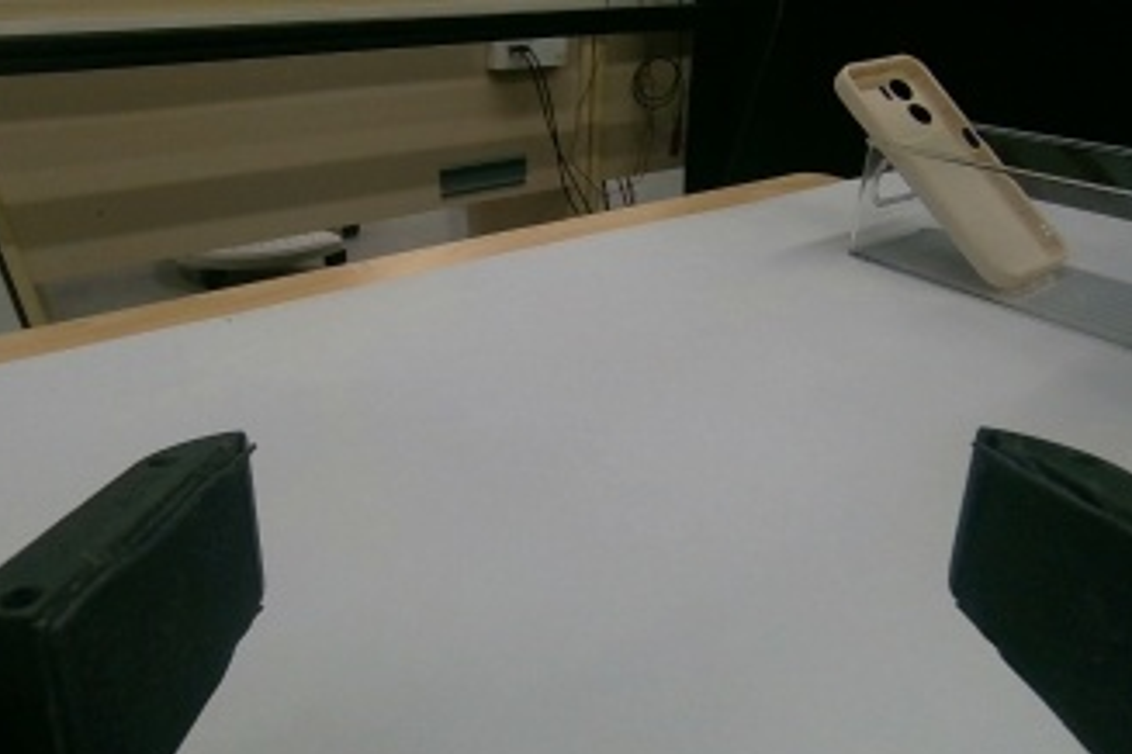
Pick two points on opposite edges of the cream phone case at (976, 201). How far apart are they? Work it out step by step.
True span: about 17.1 cm
Opposite edges: (867, 63), (1037, 278)
Apparent span = sqrt((1037 - 867)^2 + (278 - 63)^2) = 274 px
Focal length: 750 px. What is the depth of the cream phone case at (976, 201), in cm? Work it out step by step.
Depth = focal length * true span / apparent span = 750 * 17.1 / 274 = 46.8 cm
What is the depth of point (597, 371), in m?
0.357
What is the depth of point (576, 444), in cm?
30.2
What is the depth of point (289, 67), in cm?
132.5
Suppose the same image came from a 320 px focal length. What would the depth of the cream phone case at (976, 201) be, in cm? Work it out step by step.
Depth = focal length * true span / apparent span = 320 * 17.1 / 274 = 20.0 cm
